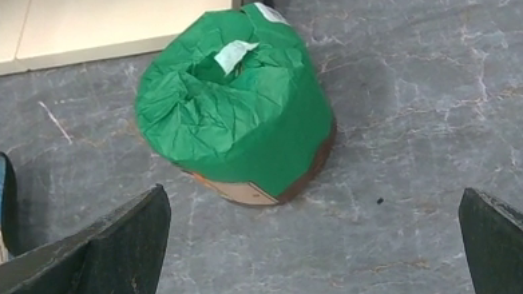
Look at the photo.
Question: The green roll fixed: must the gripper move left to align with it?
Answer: Yep

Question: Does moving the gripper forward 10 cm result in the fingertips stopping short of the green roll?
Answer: Yep

